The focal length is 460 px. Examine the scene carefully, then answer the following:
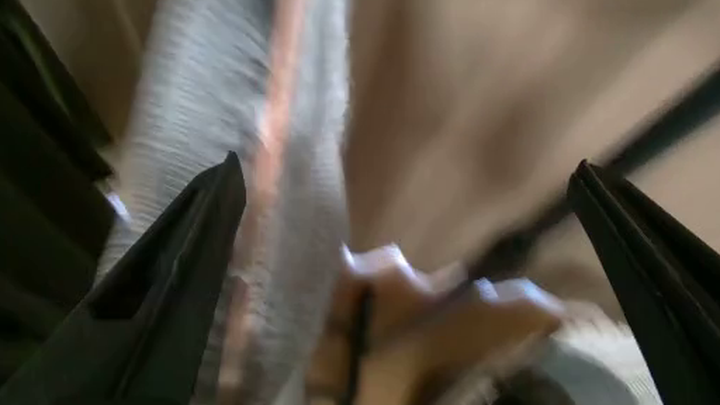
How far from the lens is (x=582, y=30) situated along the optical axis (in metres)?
0.45

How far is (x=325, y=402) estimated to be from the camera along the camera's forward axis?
1.00m

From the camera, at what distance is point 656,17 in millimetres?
425

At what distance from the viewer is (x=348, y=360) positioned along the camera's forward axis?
1.03 m

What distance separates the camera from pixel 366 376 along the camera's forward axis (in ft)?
3.41

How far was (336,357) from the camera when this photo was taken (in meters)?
1.03

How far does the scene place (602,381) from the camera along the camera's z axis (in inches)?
31.98

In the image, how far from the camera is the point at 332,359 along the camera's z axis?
1.03 meters

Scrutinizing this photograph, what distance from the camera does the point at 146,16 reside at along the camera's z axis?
0.49m
